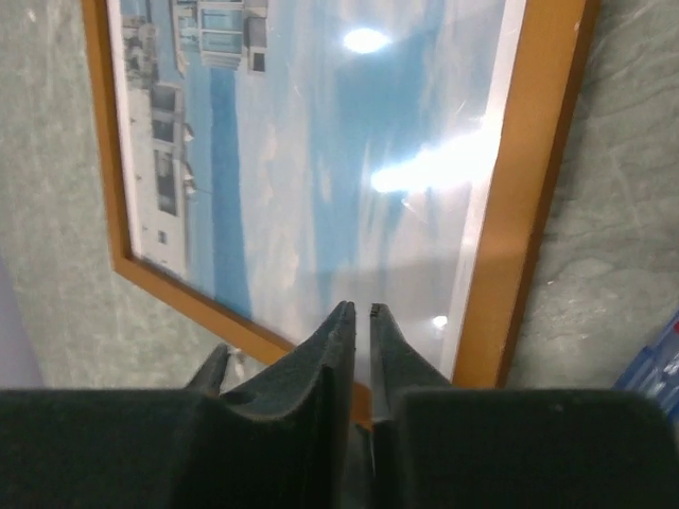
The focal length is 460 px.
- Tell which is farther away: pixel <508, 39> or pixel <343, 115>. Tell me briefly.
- Pixel <343, 115>, I'd say.
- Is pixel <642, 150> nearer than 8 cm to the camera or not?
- nope
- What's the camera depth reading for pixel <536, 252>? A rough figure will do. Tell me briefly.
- Estimated at 18 cm.
